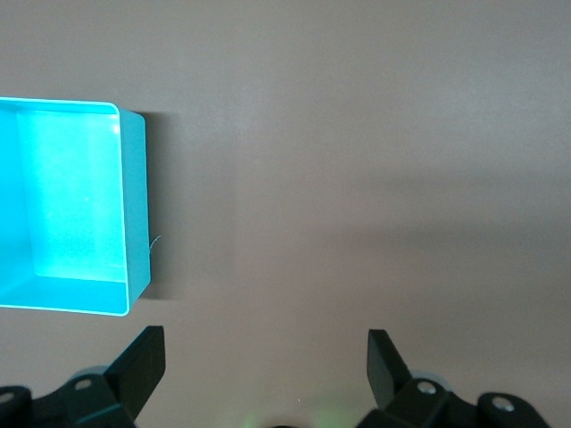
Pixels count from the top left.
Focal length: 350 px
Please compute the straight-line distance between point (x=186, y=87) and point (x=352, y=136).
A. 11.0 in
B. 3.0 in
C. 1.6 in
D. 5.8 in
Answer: A.
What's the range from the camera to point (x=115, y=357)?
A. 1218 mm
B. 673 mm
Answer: B.
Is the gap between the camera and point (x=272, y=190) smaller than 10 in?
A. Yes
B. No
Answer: B.
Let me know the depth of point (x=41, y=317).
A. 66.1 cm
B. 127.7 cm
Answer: A.
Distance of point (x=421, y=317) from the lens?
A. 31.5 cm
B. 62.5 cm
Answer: B.
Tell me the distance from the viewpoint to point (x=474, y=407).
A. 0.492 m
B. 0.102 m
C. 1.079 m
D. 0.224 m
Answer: B.
